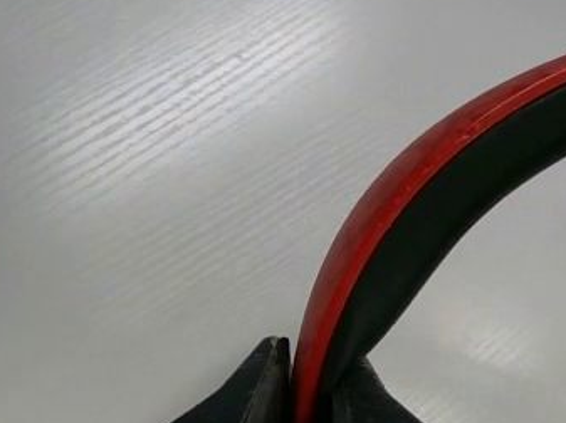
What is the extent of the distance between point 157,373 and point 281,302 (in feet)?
0.231

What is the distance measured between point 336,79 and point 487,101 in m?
0.252

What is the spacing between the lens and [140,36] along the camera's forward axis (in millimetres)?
336

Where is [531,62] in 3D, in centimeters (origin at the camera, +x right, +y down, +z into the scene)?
(15.1, -9.0, 39.7)

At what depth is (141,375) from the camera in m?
0.314

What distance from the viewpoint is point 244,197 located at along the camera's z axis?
1.112 feet

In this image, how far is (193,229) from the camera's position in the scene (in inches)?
12.98

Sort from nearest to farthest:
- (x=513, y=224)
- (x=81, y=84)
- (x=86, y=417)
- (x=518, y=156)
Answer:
(x=518, y=156), (x=86, y=417), (x=81, y=84), (x=513, y=224)

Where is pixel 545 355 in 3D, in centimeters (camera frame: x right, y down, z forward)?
(15.7, 8.5, 37.5)

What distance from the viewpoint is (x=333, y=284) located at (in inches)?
4.40

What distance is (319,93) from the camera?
35.7 centimetres

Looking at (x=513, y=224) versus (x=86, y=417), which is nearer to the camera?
(x=86, y=417)

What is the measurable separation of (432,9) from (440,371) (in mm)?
206

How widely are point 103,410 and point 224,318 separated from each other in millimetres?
71

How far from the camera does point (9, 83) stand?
316mm

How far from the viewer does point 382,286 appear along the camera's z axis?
0.366 ft

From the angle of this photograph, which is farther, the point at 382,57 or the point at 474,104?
the point at 382,57

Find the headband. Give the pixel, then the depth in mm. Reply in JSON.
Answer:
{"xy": [516, 120], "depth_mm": 110}
